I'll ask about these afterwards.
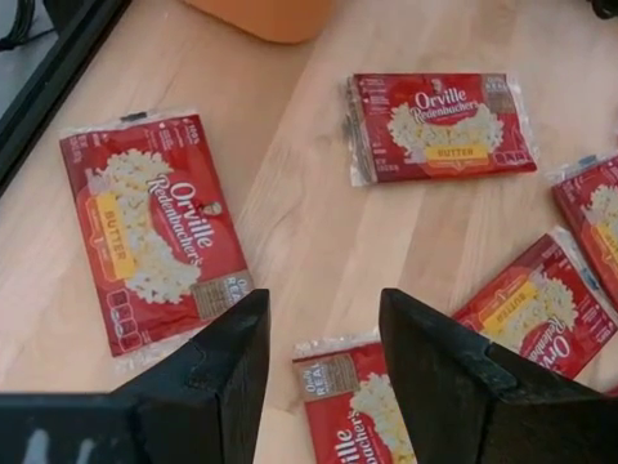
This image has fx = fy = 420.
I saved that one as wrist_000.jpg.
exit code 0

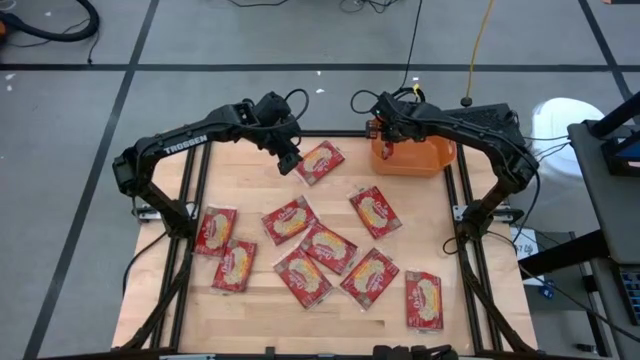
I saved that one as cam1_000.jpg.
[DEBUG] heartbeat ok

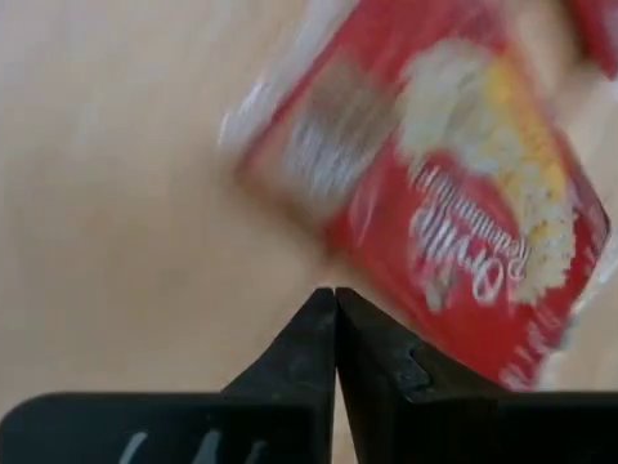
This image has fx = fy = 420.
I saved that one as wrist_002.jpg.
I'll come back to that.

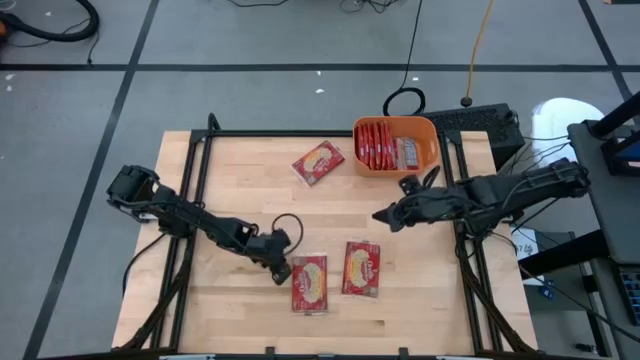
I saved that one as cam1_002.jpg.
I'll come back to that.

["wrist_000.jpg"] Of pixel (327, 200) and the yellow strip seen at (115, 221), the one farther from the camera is pixel (327, 200).
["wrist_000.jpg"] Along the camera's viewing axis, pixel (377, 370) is 12 in out.
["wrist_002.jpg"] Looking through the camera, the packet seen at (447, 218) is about 6 in away.
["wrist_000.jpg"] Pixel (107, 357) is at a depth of 11 in.
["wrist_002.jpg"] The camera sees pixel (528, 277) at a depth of 7 in.
